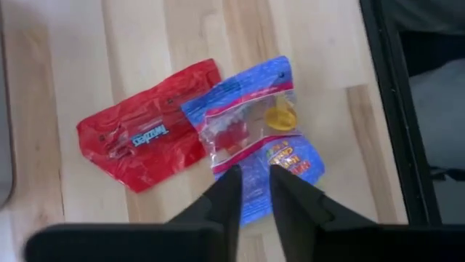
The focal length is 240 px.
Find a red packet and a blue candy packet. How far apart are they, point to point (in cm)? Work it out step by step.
Red packet: pixel (139, 141), depth ≈ 16.1 cm
Blue candy packet: pixel (243, 116), depth ≈ 14.9 cm
Difference across the image ≈ 7.2 cm
Depth difference = 16.1 - 14.9 = 1.2 cm
Straight-line distance = √(difference across the image² + depth difference²) = √(7.2² + 1.2²) = 7.3 cm
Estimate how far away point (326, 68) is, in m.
0.166
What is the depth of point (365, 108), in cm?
16.4
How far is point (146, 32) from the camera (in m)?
0.174
